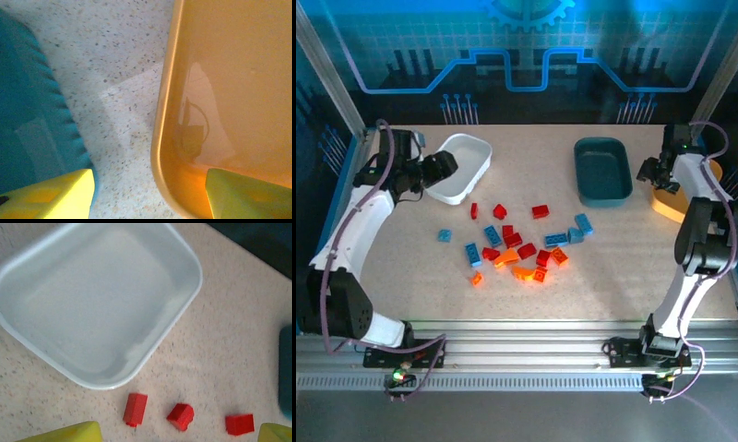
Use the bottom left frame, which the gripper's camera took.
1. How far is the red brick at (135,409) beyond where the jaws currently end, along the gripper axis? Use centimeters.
It's 14.5 cm.
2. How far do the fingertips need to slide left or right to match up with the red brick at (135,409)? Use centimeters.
Maybe 5.6 cm to the left.
